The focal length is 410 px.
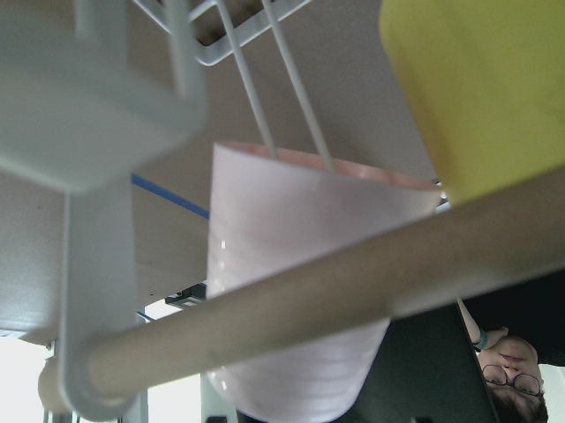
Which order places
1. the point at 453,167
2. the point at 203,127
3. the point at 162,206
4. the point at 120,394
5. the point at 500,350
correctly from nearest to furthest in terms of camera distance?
the point at 120,394, the point at 453,167, the point at 203,127, the point at 162,206, the point at 500,350

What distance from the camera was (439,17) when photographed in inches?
4.19

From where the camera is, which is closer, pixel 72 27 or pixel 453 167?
pixel 453 167

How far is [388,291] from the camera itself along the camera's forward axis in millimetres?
61

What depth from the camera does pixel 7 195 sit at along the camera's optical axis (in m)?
0.29

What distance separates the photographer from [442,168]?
0.367ft

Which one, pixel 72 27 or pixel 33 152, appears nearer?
pixel 33 152

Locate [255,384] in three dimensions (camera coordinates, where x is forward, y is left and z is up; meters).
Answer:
(0.122, 0.008, -0.052)

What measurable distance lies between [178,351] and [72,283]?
0.03m

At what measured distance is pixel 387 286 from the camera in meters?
0.06

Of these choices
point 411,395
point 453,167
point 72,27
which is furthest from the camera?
point 411,395

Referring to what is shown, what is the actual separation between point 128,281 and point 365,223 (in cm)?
6.2

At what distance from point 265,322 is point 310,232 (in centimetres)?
3.8

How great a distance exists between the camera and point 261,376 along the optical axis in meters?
0.12

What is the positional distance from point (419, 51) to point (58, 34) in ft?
0.30

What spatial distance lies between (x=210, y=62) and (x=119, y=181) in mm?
118

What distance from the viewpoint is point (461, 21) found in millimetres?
100

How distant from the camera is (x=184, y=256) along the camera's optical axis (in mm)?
442

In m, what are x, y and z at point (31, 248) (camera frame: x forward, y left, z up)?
(0.365, 0.226, -0.034)

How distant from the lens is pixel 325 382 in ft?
0.40

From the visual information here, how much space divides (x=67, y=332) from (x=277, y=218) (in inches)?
2.09

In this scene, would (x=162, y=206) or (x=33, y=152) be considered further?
(x=162, y=206)

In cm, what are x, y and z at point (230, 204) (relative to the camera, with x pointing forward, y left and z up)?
(11.3, 1.5, 0.2)
